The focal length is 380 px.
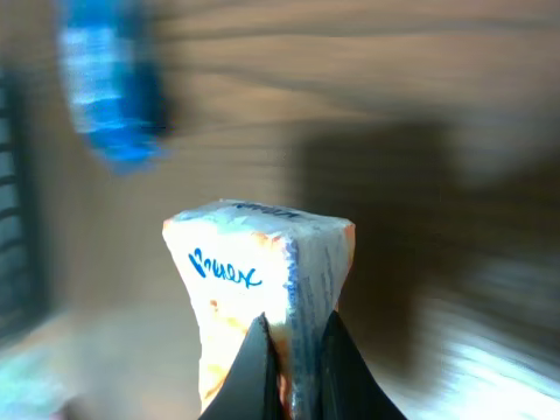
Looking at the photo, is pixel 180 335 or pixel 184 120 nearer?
pixel 184 120

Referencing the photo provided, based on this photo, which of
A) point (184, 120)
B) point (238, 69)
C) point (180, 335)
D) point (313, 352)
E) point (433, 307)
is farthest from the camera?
point (180, 335)

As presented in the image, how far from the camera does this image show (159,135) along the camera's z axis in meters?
0.226

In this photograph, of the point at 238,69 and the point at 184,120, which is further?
the point at 184,120

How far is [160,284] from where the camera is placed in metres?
0.257

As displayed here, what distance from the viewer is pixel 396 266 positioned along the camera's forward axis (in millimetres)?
113

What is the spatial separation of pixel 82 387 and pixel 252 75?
537mm

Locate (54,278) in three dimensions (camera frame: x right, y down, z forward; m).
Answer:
(-0.284, 0.086, 0.481)

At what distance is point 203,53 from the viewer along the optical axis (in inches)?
6.98

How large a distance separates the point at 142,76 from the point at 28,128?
0.312m

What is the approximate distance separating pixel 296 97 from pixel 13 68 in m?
0.418

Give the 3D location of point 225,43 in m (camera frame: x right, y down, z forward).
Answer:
(-0.023, -0.072, 0.163)

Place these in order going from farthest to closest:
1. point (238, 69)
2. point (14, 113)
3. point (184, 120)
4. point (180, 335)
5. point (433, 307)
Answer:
point (14, 113) → point (180, 335) → point (184, 120) → point (238, 69) → point (433, 307)

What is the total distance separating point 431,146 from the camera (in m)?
0.100

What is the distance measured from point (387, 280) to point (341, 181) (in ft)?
0.115

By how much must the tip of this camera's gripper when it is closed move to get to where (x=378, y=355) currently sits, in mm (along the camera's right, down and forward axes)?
(30, 13, 28)

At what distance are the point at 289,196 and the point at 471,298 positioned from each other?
0.238 feet

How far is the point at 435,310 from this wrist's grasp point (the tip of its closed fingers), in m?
0.044

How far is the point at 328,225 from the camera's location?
0.295 ft

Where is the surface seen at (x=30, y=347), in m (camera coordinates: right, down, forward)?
(-0.387, 0.214, 0.594)

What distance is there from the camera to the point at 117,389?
1.259 ft

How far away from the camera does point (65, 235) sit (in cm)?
46.5

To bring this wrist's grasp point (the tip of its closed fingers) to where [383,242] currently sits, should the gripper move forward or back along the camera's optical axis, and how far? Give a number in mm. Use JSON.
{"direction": "forward", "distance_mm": 21}

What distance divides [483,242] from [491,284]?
1.1 cm

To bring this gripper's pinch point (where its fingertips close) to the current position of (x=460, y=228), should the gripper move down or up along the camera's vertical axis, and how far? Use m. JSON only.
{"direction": "up", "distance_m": 0.030}

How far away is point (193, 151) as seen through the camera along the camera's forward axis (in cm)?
19.8

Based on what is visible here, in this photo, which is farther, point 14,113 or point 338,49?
point 14,113
